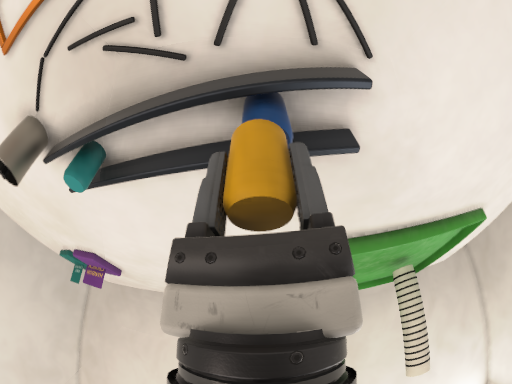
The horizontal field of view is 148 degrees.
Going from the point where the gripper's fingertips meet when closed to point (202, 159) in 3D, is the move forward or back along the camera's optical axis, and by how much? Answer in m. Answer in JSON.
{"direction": "forward", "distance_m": 0.068}

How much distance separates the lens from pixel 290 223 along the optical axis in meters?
0.35

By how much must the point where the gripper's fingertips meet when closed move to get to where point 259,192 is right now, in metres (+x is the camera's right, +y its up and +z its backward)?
(0.000, -0.024, 0.039)

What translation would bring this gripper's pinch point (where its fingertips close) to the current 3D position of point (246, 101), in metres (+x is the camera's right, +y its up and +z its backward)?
(-0.010, 0.057, -0.036)

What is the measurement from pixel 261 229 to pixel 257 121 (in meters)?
0.07

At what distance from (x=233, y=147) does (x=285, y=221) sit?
5.4cm

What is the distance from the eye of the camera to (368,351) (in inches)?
34.56

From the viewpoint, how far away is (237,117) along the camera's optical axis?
191 mm

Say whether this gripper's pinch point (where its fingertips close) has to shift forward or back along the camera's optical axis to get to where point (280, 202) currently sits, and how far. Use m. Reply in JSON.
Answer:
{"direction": "back", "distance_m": 0.036}

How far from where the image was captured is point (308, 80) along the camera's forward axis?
5.02 inches

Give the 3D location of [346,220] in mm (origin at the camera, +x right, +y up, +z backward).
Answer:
(173, -55, -351)

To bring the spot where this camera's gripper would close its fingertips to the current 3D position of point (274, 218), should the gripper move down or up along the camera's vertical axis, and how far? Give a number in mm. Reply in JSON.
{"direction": "down", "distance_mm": 37}

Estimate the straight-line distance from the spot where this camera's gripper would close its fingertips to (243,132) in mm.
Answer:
19

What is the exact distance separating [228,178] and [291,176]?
33 mm

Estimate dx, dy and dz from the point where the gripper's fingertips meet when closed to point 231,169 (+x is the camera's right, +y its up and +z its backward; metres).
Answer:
(-0.015, -0.011, 0.023)

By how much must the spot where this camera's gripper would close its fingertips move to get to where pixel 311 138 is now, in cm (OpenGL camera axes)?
(5.4, 3.1, -6.2)

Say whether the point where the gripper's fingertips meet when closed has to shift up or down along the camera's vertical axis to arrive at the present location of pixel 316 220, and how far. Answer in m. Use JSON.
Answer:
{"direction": "down", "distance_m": 0.035}

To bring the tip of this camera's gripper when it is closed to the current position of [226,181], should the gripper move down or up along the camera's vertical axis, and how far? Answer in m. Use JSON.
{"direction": "down", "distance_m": 0.018}

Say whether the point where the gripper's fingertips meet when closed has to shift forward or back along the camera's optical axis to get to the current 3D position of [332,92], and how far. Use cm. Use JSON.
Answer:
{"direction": "forward", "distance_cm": 3.7}

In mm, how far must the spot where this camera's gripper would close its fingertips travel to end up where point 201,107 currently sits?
97
